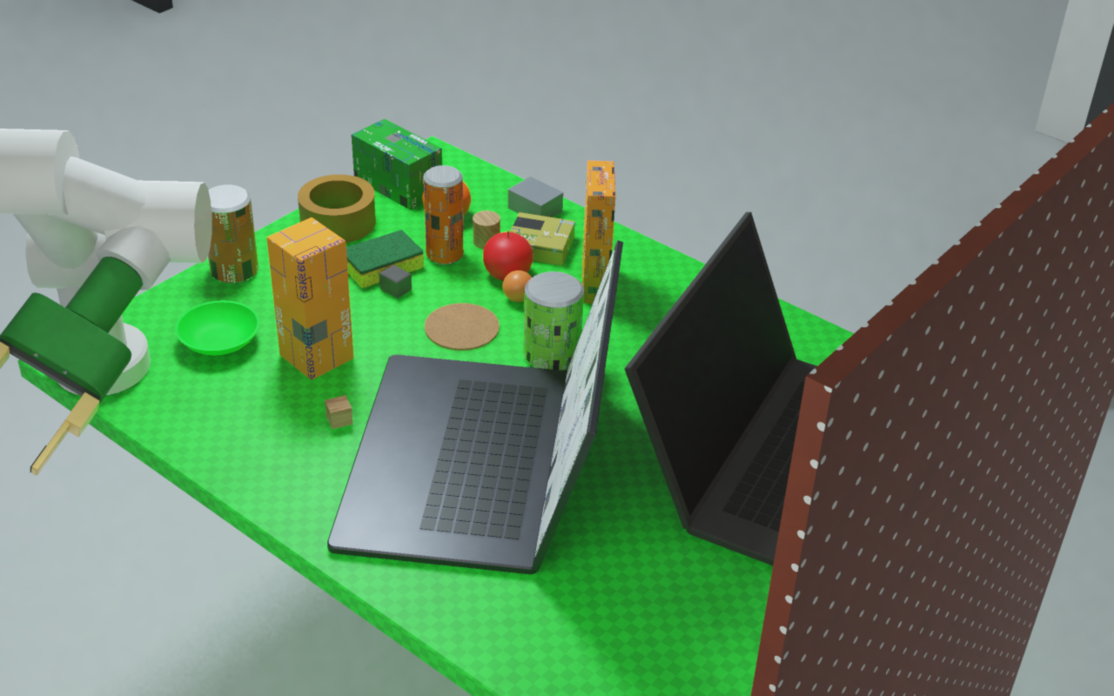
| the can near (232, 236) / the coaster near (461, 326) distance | 0.33 metres |
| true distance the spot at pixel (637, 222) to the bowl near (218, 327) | 1.64 metres |
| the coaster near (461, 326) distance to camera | 1.94 metres |
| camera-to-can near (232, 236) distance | 1.96 metres |
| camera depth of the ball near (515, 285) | 1.96 metres |
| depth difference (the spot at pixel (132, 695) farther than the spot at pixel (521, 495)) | 0.63 metres |
